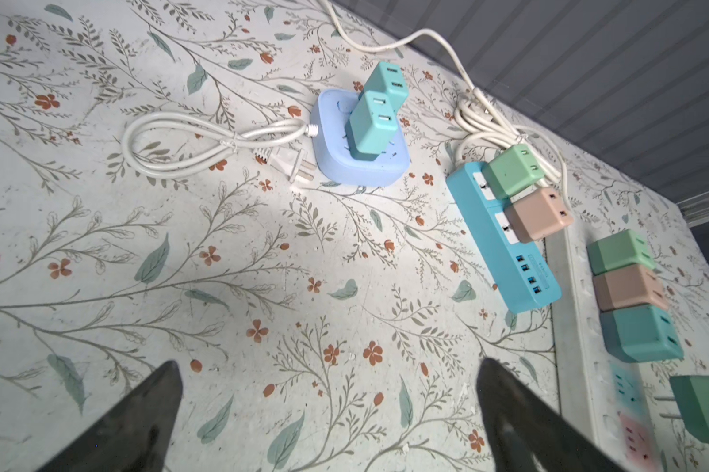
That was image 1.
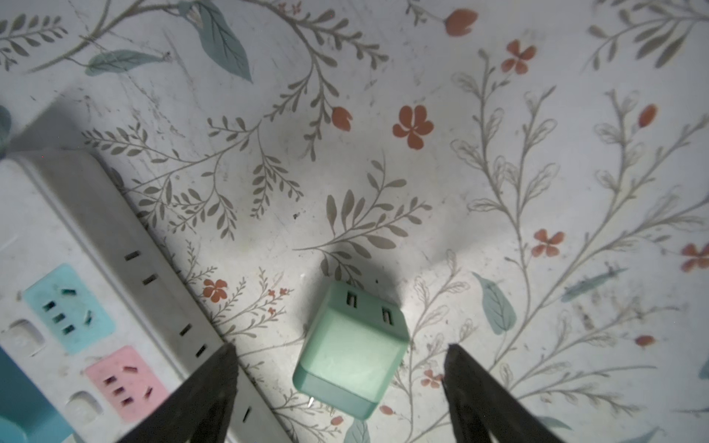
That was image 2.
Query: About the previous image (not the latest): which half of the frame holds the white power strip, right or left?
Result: right
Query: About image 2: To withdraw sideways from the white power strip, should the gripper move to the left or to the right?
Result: right
